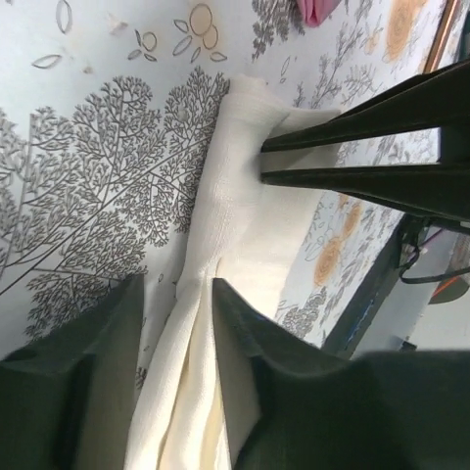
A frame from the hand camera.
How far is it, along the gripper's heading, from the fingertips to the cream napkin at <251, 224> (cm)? 3.7 centimetres
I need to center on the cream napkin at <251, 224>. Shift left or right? right
